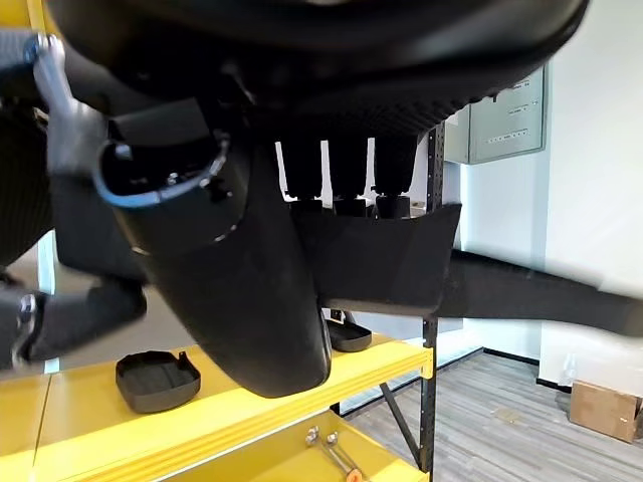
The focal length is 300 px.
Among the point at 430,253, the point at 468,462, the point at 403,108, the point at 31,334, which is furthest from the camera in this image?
the point at 468,462

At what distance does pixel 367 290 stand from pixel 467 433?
5.983ft

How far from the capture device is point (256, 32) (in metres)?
0.042

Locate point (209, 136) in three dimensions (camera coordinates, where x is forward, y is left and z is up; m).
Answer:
(0.056, 0.021, 0.021)

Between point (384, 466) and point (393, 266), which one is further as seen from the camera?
point (384, 466)

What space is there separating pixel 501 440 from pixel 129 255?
1.882 meters

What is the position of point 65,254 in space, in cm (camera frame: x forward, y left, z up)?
(10.8, 9.0, -0.1)

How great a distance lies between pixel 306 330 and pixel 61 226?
0.095 meters

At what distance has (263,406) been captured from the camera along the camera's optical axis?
1.496 feet

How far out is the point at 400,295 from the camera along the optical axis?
93 mm

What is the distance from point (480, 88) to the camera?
51 millimetres

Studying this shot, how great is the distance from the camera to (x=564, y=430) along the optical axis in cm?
151.7

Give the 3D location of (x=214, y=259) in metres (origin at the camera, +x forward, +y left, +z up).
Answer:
(0.063, 0.022, -0.002)

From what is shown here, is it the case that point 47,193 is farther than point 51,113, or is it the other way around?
point 47,193

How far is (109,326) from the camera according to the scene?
0.128 metres

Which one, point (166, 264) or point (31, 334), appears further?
point (31, 334)

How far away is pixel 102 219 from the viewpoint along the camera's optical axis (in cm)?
10.6

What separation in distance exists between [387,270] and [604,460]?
6.423ft

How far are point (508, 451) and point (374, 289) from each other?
178.9 cm

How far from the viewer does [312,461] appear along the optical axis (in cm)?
90.0

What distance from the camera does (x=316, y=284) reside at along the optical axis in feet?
0.305

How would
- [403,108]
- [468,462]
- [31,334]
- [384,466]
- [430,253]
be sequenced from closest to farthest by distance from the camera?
[403,108], [430,253], [31,334], [384,466], [468,462]

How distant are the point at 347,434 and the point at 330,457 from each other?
5.31 inches
